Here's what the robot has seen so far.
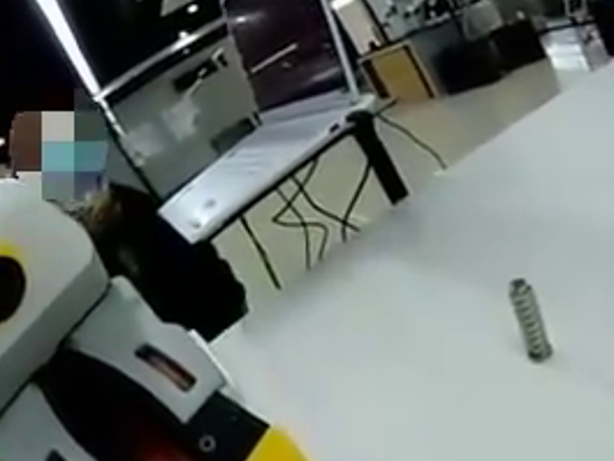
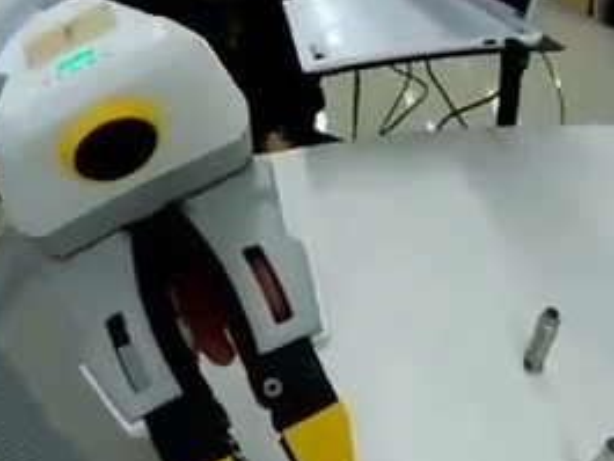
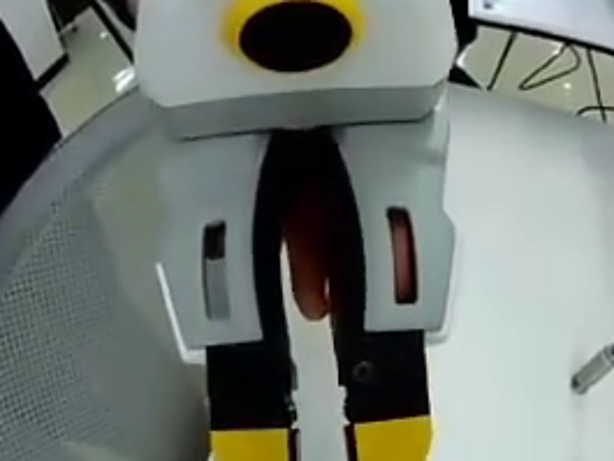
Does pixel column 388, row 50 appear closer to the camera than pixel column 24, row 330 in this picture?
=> Yes
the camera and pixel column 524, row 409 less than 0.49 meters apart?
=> Yes
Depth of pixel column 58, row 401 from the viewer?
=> 0.27 meters
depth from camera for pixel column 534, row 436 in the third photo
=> 0.29 meters
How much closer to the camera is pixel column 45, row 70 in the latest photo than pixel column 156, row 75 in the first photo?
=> 3.70 meters
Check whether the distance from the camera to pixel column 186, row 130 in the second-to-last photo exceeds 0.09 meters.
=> Yes
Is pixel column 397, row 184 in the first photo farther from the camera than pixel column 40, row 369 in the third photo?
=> Yes
